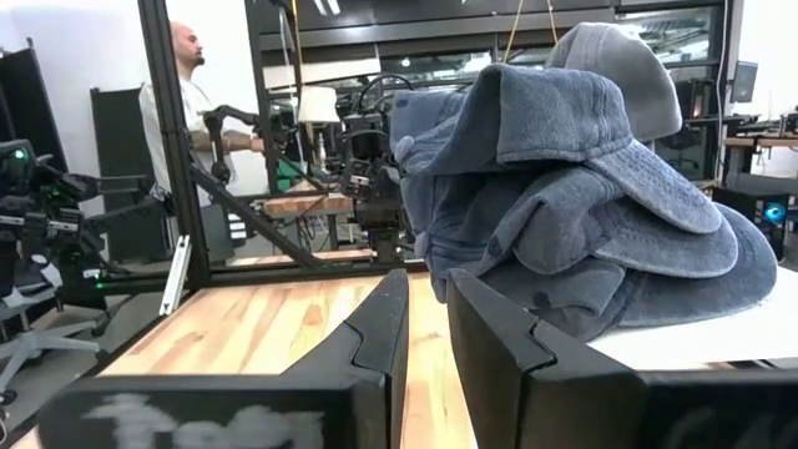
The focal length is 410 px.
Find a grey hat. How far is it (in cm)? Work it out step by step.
Location: (600, 49)
Edges: (568, 31), (681, 123)
Span in the image = √((681 - 568)² + (123 - 31)²) = 146 px
Physical span ≈ 12.5 cm
Distance = focal length × physical span / span in the image = 410 × 12.5 / 146 = 35.1 cm
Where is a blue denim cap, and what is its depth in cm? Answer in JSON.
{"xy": [600, 297], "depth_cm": 18.2}
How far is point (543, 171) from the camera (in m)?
0.198
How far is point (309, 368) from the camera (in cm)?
5.9
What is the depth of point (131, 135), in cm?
373.5
